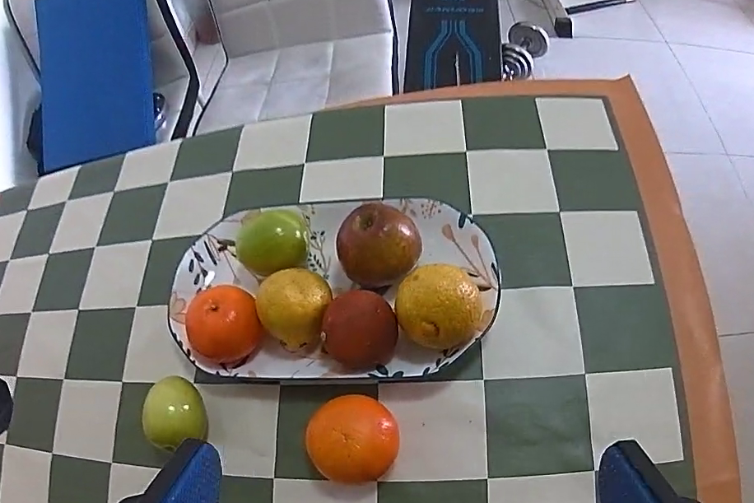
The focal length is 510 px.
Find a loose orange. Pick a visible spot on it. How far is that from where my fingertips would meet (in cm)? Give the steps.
Where the fingertips would meet: at (410, 442), depth ≈ 12.9 cm
Loose orange: at (351, 435), depth ≈ 32.8 cm
Forward = object depth − fingertip depth = 32.8 − 12.9 = 19.9 cm
Right of the fingertips ≈ -3.8 cm
Down from the fingertips ≈ 5.2 cm
Distance = √(forward² + right² + down²) = √(19.9² + (-3.8)² + 5.2²) = 20.9 cm
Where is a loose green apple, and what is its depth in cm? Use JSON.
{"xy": [174, 411], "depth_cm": 35.2}
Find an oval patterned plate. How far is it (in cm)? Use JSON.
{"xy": [462, 232], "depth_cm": 41.5}
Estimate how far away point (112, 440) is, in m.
0.390
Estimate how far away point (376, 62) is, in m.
0.993
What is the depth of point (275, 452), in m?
0.375
